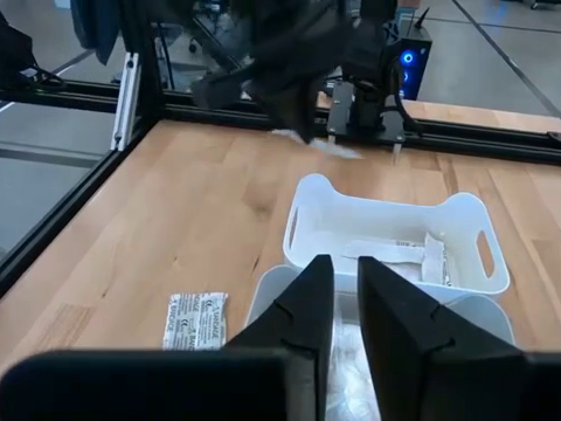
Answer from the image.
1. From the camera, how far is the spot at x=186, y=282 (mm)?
401 mm.
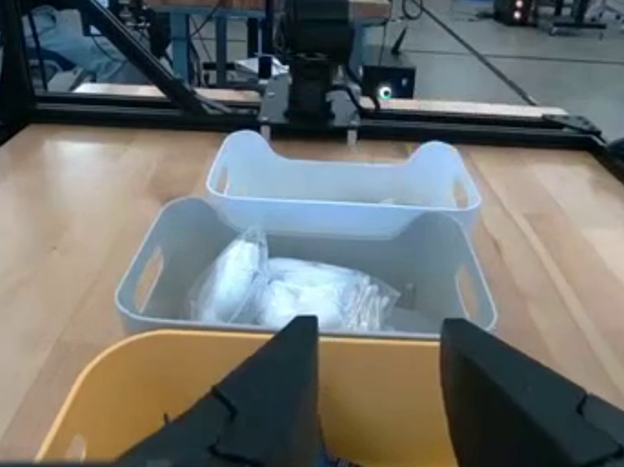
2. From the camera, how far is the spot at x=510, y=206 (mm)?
599 mm.
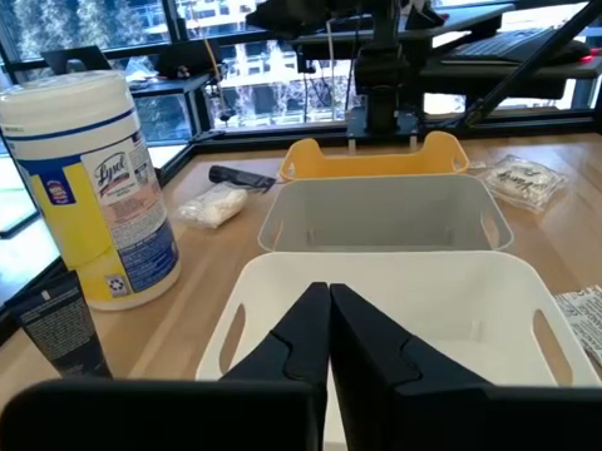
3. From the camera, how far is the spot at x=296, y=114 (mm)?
3354 mm.
